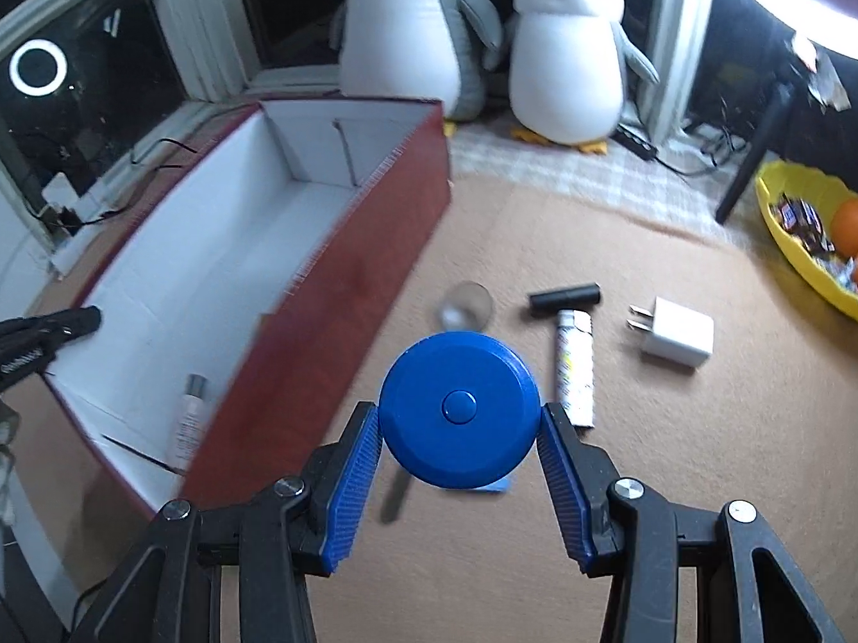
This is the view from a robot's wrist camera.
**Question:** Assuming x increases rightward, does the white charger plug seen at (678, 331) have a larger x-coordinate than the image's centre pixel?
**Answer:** yes

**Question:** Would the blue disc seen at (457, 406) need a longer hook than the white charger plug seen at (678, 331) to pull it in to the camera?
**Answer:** no

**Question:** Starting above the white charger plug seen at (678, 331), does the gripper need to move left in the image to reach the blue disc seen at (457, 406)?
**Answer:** yes

